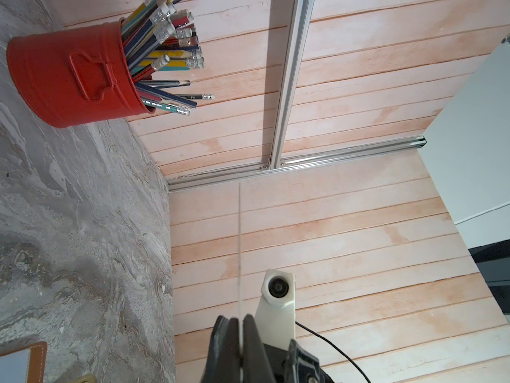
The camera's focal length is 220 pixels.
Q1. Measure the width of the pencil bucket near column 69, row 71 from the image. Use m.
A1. 0.115

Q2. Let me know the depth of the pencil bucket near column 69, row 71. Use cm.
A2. 22.5

